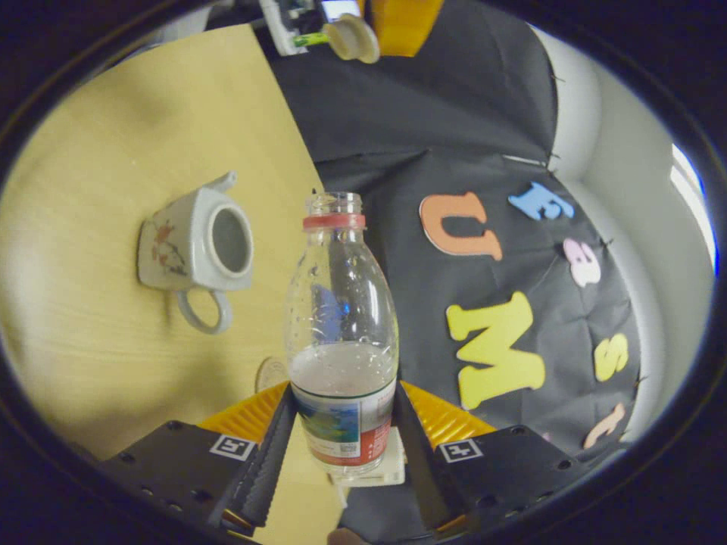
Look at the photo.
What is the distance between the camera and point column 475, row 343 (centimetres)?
65.7 cm
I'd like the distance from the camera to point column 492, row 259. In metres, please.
0.814 m
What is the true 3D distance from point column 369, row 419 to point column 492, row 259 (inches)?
34.1 in
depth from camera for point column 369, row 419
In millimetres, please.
107 mm
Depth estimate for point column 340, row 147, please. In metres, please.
1.052 m
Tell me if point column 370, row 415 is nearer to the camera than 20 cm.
yes
